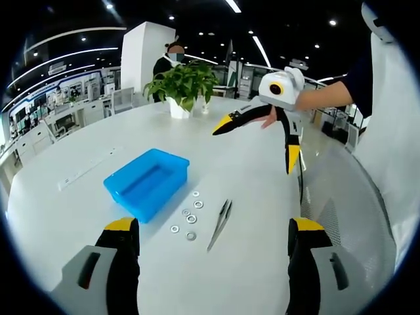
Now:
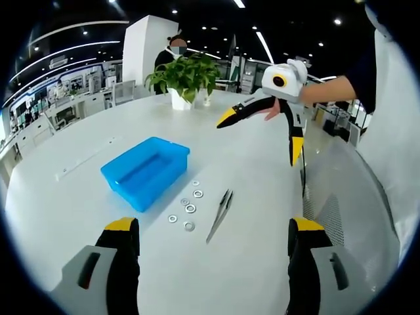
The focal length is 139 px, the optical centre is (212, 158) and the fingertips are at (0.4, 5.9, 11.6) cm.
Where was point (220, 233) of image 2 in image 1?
[221, 242]
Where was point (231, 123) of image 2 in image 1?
[228, 130]
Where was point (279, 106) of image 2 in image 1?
[275, 114]
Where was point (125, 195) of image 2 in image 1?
[128, 207]
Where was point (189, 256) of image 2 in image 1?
[192, 264]
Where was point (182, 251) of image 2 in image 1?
[185, 260]
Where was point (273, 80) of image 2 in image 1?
[270, 88]
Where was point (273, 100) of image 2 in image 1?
[270, 107]
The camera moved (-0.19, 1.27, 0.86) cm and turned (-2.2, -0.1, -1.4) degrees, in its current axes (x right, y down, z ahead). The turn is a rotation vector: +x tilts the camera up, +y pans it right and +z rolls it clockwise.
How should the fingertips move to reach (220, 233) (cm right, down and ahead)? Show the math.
In image 1: (221, 242)
Lens distortion: too large to triangulate
Depth by eye ~ 19.7 cm
Right of the camera ~ 1.2 cm
Down from the camera ~ 11.9 cm
From the fingertips = (right, down, depth) - fingertips = (1.2, 11.9, 19.7) - (0.4, 5.9, 11.6) = (0.8, 6.0, 8.1) cm
If I closed now, would that point be between the fingertips? no
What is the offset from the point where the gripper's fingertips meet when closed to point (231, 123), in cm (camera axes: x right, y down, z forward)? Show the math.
In image 1: (228, 130)
Lens distortion: small
With the camera's turn undone = (228, 130) rotated by (2.2, 0.1, 1.4) degrees = (229, 125)
Disparity in x = 229 - 231 = -2 px, too small to triangulate
Depth by eye ~ 26.8 cm
Right of the camera = (x - centre x) * depth / focal length = (231 - 212) * 26.8 / 139 = 3.7 cm
Down from the camera = (y - centre y) * depth / focal length = (123 - 158) * 26.8 / 139 = -6.7 cm
From the fingertips = (right, down, depth) - fingertips = (3.7, -6.7, 26.8) - (0.4, 5.9, 11.6) = (3.3, -12.6, 15.2) cm
If I closed now, would that point be between the fingertips? no
